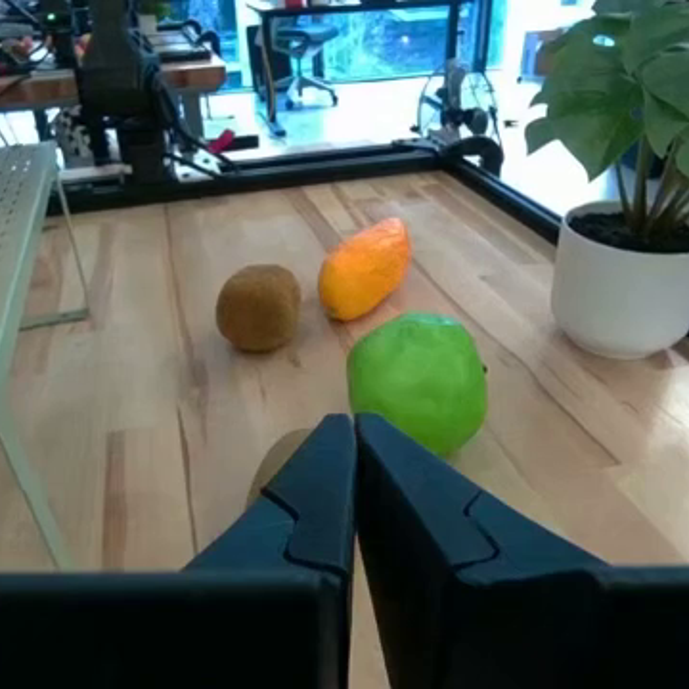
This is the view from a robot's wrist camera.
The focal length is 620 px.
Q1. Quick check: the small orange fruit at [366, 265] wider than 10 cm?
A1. No.

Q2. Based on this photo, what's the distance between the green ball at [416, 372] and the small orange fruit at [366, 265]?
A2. I'd say 17.3 cm.

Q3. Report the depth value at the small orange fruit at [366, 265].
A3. Close to 46.6 cm.

